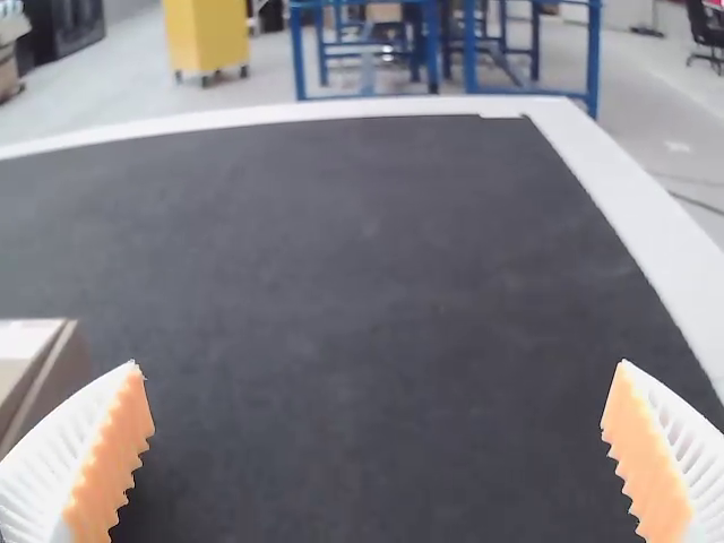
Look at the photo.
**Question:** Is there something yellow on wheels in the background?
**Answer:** Yes, there is.

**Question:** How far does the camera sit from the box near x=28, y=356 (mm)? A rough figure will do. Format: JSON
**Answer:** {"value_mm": 280}

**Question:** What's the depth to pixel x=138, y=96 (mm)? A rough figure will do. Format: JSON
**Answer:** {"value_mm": 4036}

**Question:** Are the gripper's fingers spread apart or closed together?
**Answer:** Spread apart

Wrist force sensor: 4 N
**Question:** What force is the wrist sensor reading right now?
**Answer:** 4 N

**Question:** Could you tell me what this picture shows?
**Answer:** Two gripper fingers with white ribs and orange toothed pads are held over a dark, light-edged surface, with part of a box at the left and a workshop-like room with blue frames and a yellow cabinet behind.

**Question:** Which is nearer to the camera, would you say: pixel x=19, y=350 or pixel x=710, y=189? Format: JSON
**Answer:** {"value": "pixel x=19, y=350"}

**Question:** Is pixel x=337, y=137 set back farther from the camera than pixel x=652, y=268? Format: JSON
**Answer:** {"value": true}

